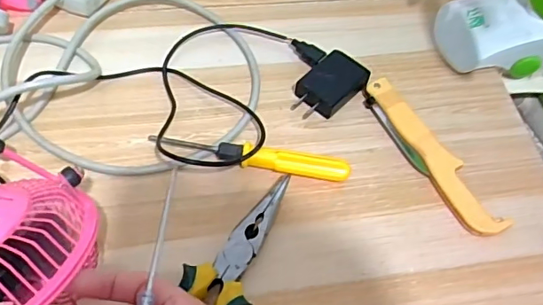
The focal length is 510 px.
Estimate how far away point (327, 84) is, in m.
0.41
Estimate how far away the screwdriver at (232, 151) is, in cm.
38.8
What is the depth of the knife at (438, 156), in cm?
40.2
